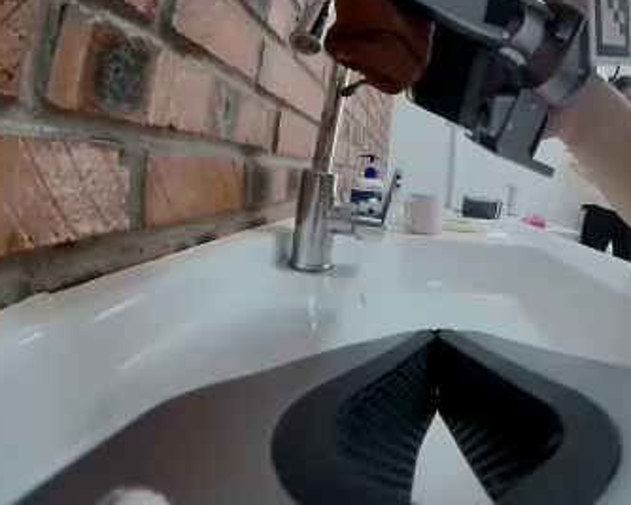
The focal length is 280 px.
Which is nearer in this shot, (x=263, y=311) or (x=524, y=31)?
(x=524, y=31)

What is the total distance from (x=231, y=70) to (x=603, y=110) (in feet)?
1.021

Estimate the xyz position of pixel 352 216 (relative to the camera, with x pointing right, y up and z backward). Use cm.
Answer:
(3.6, 3.6, -28.9)

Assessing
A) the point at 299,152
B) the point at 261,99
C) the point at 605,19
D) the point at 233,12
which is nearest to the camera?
the point at 605,19

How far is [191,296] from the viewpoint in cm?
20.7

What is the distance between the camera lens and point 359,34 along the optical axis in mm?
117

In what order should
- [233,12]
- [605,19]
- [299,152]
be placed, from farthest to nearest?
1. [299,152]
2. [233,12]
3. [605,19]

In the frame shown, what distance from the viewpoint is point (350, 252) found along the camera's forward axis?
1.291ft

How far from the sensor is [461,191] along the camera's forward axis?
1556 millimetres

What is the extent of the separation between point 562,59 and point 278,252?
0.984 feet

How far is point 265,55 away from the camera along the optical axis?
0.265m

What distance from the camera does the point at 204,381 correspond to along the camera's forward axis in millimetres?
158

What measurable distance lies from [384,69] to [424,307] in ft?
0.657

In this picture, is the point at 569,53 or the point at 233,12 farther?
the point at 233,12

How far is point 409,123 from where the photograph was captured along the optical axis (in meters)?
1.535

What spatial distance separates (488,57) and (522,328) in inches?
8.53

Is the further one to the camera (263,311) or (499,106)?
(263,311)

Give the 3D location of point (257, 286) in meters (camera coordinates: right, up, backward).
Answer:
(-0.052, -0.031, -0.273)

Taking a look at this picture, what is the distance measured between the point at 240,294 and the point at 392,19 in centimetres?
22.5

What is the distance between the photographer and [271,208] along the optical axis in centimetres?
35.5

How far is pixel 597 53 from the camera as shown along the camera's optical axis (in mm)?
87

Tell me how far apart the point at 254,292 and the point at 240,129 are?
0.147m

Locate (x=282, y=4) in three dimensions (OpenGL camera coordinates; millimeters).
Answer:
(-59, 264, -258)
